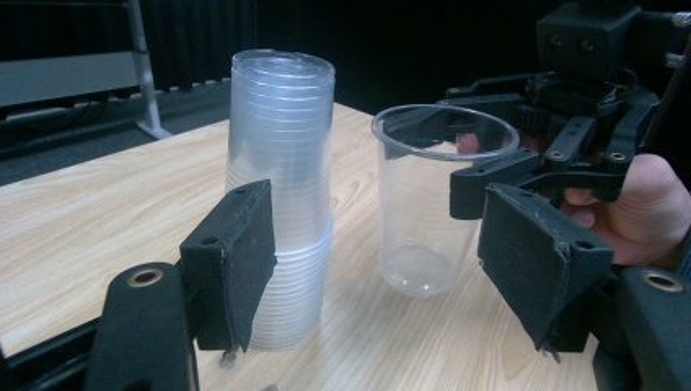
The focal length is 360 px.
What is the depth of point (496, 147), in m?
0.188
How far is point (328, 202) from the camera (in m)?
0.214
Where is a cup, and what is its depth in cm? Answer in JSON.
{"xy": [437, 137], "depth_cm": 20.9}
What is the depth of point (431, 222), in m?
0.174
